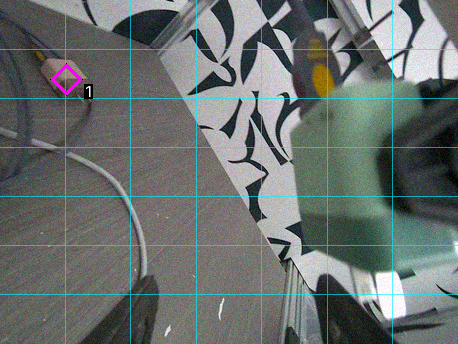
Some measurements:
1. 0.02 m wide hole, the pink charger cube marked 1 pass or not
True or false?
False
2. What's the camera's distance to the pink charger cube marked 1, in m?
0.295 m
